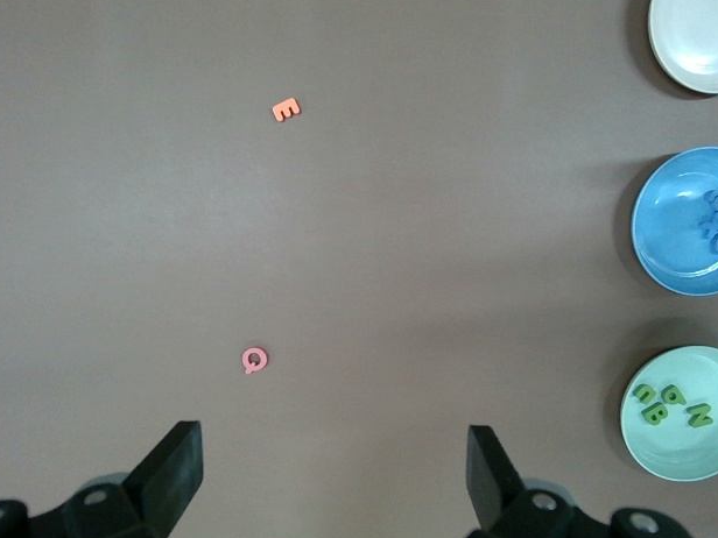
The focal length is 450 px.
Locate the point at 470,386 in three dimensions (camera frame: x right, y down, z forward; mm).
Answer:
(157, 165, 632)

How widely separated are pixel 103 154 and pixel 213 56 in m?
0.191

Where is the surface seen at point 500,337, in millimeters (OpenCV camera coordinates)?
(198, 95, 627)

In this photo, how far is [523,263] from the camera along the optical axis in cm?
61.8

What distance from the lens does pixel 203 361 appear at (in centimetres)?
61.7

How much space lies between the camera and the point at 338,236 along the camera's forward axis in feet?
1.991

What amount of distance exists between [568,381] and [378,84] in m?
0.487

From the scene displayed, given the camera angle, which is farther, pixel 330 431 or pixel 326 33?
pixel 330 431

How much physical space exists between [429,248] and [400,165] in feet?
0.384

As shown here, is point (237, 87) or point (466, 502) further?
point (466, 502)

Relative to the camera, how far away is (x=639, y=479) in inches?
25.66

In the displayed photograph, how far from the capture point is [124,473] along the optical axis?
628mm

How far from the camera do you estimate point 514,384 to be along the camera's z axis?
0.633 metres

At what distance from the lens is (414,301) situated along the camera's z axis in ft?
2.028

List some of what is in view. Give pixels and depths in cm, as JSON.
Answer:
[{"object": "blue plate", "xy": [669, 225], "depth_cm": 61.0}]

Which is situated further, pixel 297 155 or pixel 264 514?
pixel 264 514

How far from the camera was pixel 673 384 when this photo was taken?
0.633 meters

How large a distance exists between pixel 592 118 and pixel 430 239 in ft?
0.891
